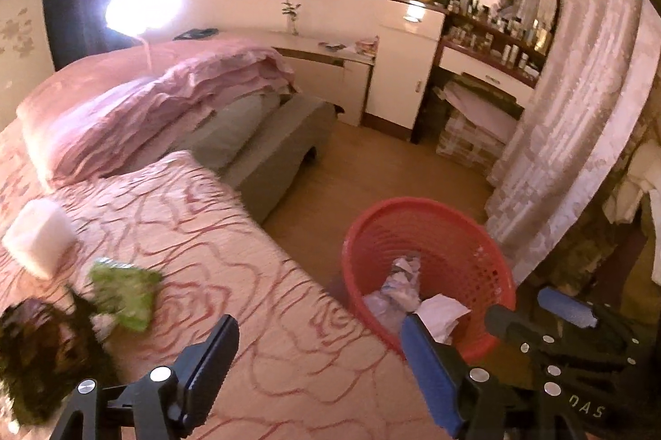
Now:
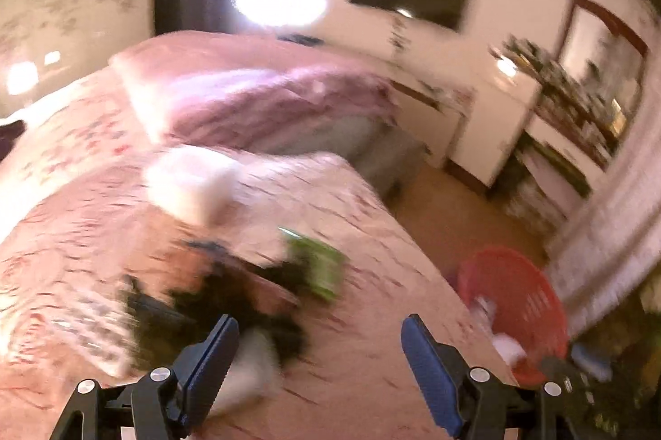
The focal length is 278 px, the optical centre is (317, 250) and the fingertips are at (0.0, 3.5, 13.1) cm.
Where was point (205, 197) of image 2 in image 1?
[40, 250]
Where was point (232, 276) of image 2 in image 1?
[26, 336]
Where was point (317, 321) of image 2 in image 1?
[139, 355]
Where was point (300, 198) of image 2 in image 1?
[131, 216]
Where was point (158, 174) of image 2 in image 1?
[10, 240]
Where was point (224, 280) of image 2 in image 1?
[21, 341]
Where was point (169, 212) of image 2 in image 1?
[29, 270]
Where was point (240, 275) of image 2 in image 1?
[38, 330]
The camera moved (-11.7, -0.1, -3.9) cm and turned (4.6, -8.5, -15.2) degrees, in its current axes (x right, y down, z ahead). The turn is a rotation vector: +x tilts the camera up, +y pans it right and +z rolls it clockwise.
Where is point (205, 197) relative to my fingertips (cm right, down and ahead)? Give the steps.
Match in image 1: (40, 250)
Lens distortion: too large to triangulate
Depth ≈ 22.4 cm
Right of the camera ≈ -9.7 cm
Down from the camera ≈ -4.6 cm
Offset = (right, down, depth) - fingertips = (-9.7, -4.6, 22.4) - (0.0, 3.5, 13.1) = (-9.7, -8.1, 9.3) cm
Is that point where the fingertips would close? no
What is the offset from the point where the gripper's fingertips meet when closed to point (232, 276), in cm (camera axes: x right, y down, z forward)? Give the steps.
Match in image 1: (26, 336)
Lens distortion: too large to triangulate
Depth ≈ 15.4 cm
Right of the camera ≈ -4.9 cm
Down from the camera ≈ 1.5 cm
Offset = (right, down, depth) - fingertips = (-4.9, 1.5, 15.4) - (0.0, 3.5, 13.1) = (-4.9, -2.0, 2.3) cm
Is that point where the fingertips would close? no
